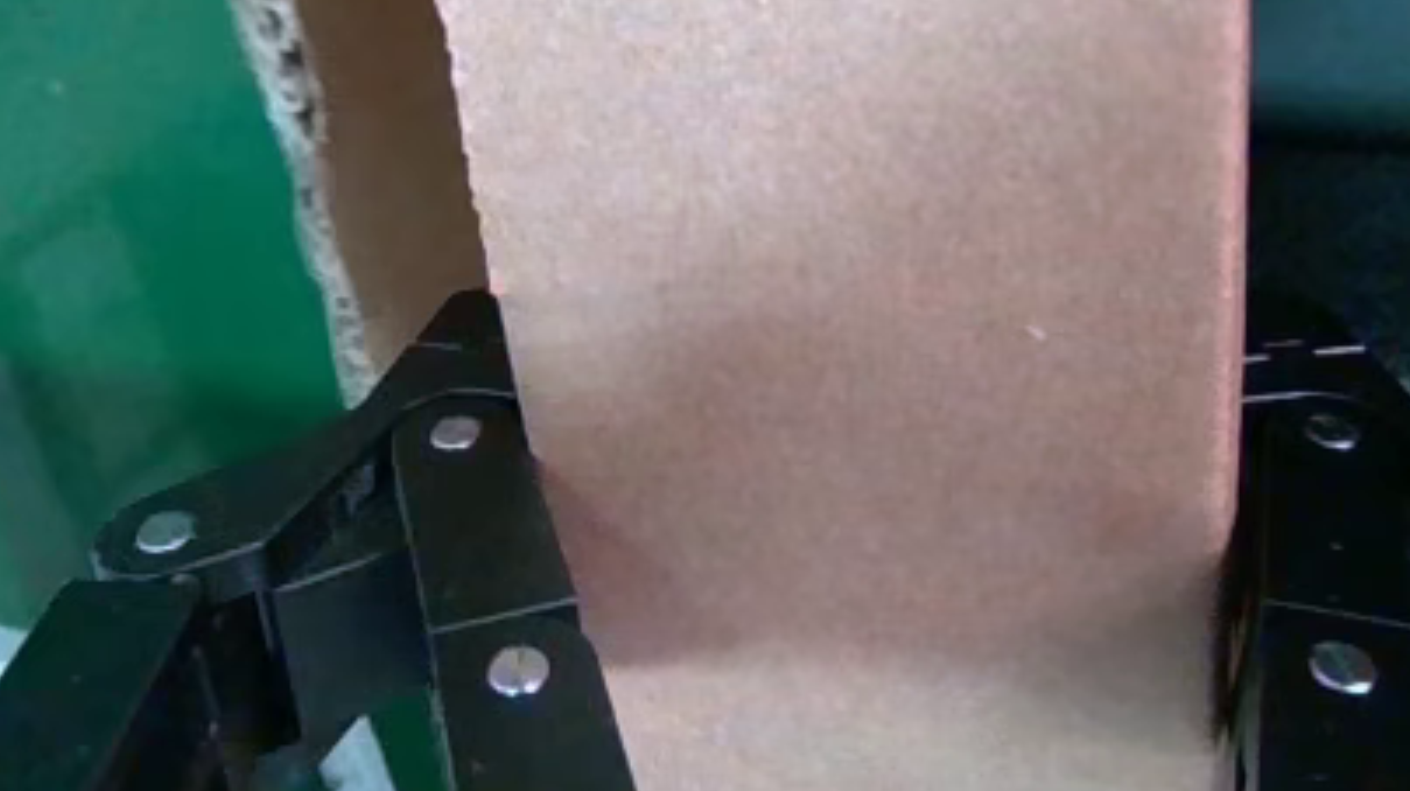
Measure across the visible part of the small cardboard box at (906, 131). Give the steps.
Actual span ≈ 5.7 cm
Endpoints: (463, 131), (1243, 131)
Apparent span = 1243 − 463 = 780 px
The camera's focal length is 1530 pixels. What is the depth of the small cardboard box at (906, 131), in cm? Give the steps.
Distance = focal length × actual span / apparent span = 1530 × 5.7 / 780 = 11.2 cm
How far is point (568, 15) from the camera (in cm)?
11.1
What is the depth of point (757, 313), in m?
0.118
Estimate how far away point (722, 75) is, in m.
0.110
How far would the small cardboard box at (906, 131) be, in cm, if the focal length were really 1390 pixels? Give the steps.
Distance = focal length × actual span / apparent span = 1390 × 5.7 / 780 = 10.2 cm
